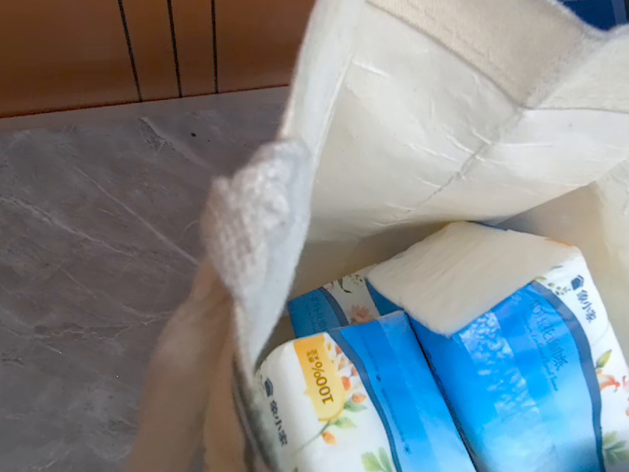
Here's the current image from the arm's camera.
In camera coordinates, the spot at (521, 179) has a depth of twenty centimetres.
In this image, the depth of the spot at (284, 173) is roughly ten centimetres.
The depth of the spot at (609, 46) is fifteen centimetres.
From the viewpoint of this photo, the spot at (476, 70) is sixteen centimetres away.
Of the spot at (83, 396) and the spot at (538, 82), the camera is closer to the spot at (538, 82).
The spot at (593, 104) sits seventeen centimetres from the camera.
